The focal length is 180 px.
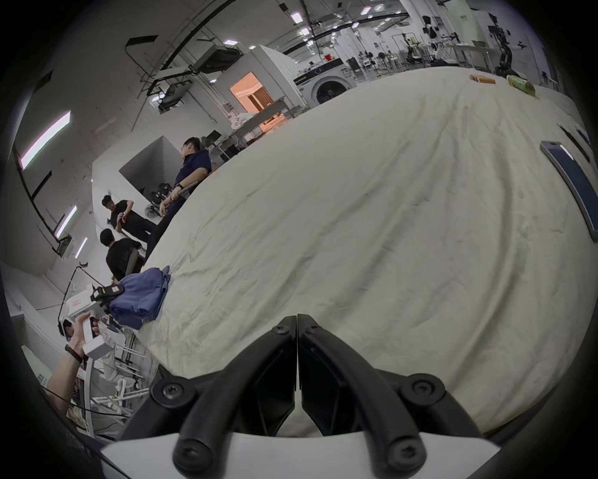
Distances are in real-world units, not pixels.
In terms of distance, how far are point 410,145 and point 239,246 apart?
299 mm

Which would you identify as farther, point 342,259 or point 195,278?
point 195,278

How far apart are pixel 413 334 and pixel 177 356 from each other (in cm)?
32.5

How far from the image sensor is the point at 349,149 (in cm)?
26.8

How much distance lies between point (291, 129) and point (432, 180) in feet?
2.074

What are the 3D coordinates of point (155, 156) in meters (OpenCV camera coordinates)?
(-4.891, -2.850, 4.292)

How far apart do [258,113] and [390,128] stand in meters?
2.005

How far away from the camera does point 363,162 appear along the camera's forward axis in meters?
0.226

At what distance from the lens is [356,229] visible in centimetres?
16.8

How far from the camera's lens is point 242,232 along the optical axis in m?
0.294

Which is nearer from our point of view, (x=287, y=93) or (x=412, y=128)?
(x=412, y=128)

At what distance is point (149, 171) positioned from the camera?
4.722 metres

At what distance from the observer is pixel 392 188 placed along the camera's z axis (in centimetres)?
17.0

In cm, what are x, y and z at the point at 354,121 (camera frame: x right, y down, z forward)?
(13.0, -27.6, 34.2)

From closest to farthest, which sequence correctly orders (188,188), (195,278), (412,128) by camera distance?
(412,128) → (195,278) → (188,188)

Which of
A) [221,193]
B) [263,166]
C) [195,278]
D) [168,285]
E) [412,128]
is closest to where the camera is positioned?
[412,128]

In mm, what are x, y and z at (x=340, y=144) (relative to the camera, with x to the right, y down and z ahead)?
(78, -180, 300)

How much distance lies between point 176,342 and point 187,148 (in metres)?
1.971

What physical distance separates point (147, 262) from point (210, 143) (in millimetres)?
5798

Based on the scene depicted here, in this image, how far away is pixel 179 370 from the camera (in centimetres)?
18.2

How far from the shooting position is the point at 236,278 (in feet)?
0.751

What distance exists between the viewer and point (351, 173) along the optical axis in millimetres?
225

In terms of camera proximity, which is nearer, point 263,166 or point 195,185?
point 263,166
